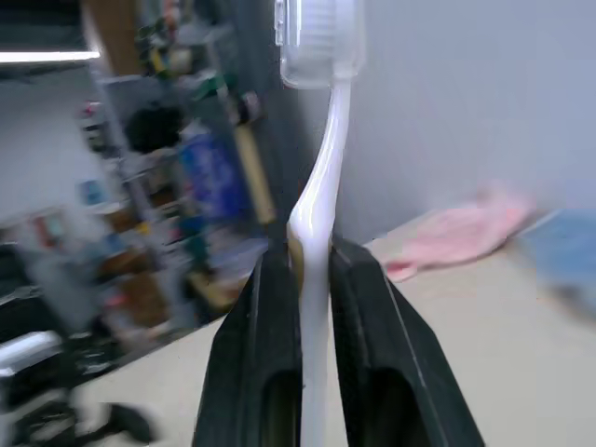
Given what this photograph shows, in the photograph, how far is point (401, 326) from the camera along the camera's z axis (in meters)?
0.06

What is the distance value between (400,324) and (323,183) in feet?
0.14

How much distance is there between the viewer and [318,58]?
0.11m

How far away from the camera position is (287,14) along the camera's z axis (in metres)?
0.11

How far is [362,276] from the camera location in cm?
7.3

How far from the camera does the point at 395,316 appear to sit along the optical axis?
65 mm

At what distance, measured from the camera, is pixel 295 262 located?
0.09 meters

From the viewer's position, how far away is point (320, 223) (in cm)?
9.1

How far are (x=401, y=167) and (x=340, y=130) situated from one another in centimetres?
80.9

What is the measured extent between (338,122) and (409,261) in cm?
56.8

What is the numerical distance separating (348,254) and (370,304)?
0.02 metres

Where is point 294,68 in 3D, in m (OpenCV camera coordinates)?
(0.001, -0.046, 0.108)

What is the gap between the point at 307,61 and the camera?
0.349 feet

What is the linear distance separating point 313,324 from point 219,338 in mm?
34

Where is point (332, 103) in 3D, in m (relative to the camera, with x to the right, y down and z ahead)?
(0.012, -0.035, 0.107)

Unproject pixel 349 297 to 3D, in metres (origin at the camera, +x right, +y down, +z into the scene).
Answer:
(0.011, 0.014, 0.068)

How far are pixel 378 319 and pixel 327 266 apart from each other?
2.8 cm

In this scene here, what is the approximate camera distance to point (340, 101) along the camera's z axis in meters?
0.11
